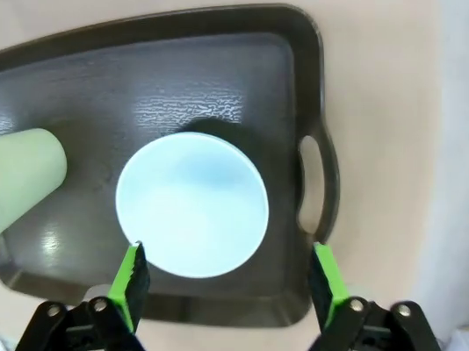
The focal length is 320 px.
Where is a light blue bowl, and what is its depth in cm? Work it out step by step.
Pixel: (192, 203)
Edges: (138, 150), (248, 259)
Size in pixels = sqrt((248 - 138)^2 + (259 - 150)^2) = 155 px
Real size: about 11.3 cm
Distance from the camera = focal length * real size / size in pixels = 320 * 11.3 / 155 = 23.3 cm
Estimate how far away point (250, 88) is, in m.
0.251
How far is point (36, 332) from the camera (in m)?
0.079
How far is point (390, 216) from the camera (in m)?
0.269
